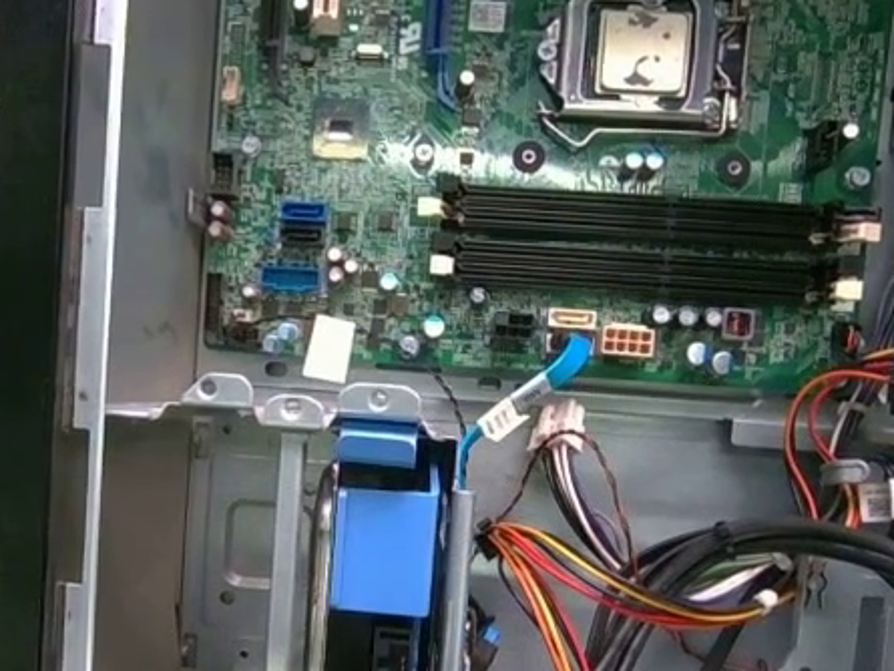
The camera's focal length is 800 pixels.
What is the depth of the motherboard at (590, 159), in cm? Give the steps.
True size ≈ 24.6 cm
Edge pixels: (213, 141), (875, 173)
Apparent size = √((875 − 213)² + (173 − 141)²) = 663 px
Distance = focal length × true size / apparent size = 800 × 24.6 / 663 = 29.7 cm
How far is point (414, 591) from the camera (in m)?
0.170
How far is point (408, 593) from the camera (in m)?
0.170
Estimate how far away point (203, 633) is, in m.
0.333
